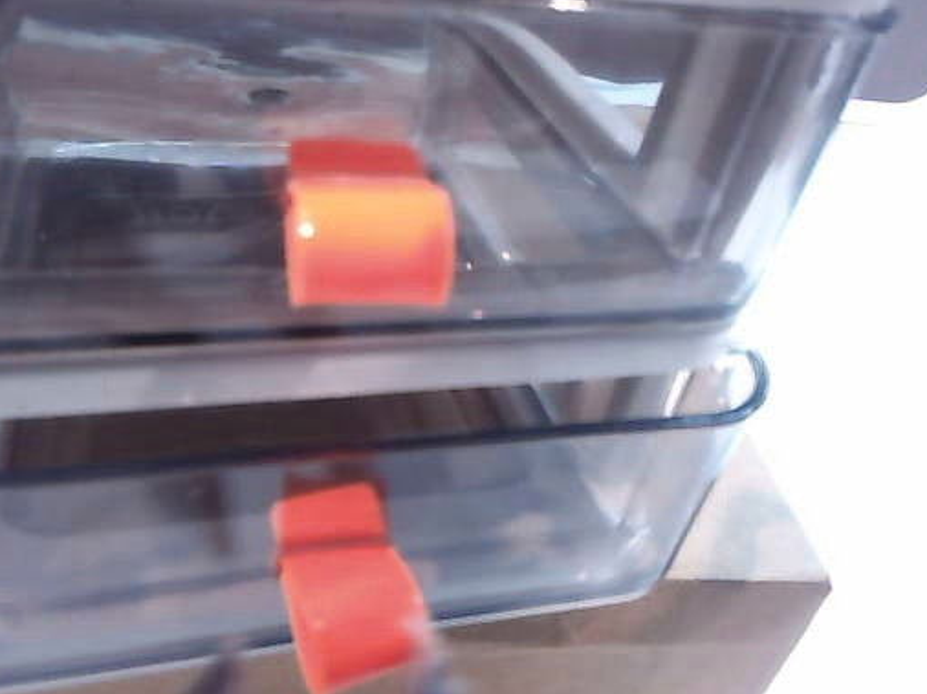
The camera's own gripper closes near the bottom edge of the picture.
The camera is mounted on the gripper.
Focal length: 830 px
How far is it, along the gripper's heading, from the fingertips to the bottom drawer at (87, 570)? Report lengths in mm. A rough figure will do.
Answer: The bottom drawer is 22 mm ahead.
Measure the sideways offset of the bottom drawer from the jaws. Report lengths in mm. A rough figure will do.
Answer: 36 mm left, approximately.
